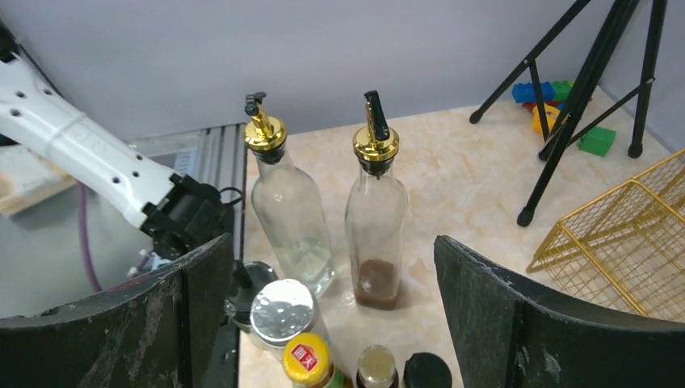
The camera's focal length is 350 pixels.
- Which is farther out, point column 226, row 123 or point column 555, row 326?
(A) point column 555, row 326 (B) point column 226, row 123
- (B) point column 226, row 123
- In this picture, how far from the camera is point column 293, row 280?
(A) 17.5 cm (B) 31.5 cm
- (B) 31.5 cm
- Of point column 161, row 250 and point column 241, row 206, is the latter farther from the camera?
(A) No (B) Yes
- (B) Yes
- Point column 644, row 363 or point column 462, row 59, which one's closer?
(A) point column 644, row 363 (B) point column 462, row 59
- (A) point column 644, row 363
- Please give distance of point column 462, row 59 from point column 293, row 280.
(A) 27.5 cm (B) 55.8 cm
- (B) 55.8 cm
